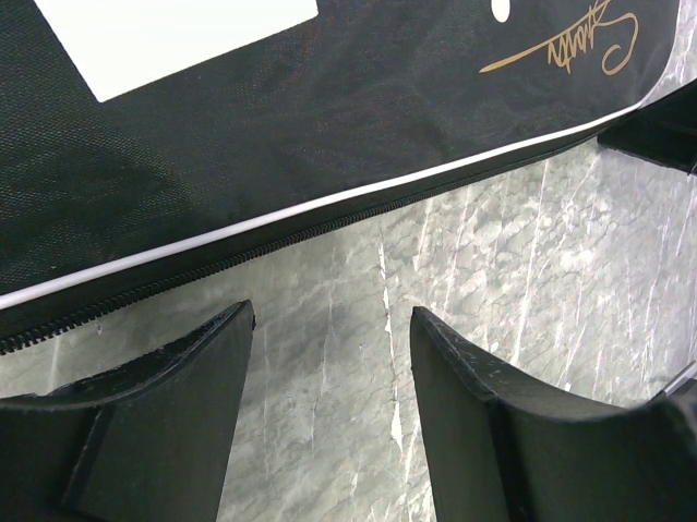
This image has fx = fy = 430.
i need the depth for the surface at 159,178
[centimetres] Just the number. 13.1
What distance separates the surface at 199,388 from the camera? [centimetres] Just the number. 9.8
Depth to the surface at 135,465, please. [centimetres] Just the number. 6.9
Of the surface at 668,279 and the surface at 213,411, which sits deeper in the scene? surface at 668,279
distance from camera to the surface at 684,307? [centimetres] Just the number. 47.7
